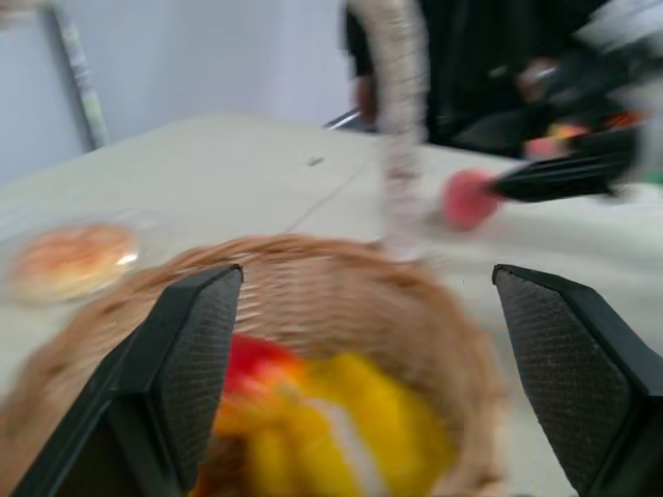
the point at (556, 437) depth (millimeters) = 76
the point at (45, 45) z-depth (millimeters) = 782
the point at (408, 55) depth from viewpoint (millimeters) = 163
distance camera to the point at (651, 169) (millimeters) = 252
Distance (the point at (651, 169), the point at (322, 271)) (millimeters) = 215
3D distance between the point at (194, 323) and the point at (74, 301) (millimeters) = 336
